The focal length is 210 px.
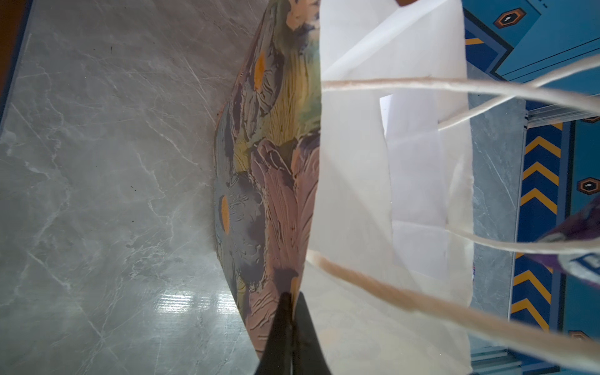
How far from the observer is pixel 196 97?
31.0cm

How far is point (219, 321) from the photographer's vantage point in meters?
0.32

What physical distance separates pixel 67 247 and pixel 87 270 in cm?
3.5

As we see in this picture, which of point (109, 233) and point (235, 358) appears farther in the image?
point (235, 358)

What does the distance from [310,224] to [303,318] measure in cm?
3.2

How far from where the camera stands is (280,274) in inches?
3.78

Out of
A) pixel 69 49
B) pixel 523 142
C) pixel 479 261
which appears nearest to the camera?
pixel 69 49

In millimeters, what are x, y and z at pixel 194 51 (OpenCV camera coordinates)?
(-146, -183, 309)

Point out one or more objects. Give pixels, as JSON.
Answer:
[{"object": "cord handles", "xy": [389, 290]}]

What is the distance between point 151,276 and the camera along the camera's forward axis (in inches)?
11.45

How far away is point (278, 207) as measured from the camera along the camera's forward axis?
9.6 cm

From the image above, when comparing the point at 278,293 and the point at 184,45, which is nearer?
the point at 278,293

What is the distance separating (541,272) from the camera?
0.64m

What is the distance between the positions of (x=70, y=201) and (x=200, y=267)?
17.6cm

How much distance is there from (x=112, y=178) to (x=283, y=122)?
0.30 m

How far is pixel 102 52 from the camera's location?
0.885 feet

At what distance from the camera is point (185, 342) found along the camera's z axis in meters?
0.31

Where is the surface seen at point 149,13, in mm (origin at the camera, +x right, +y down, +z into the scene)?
(-199, -220, 288)
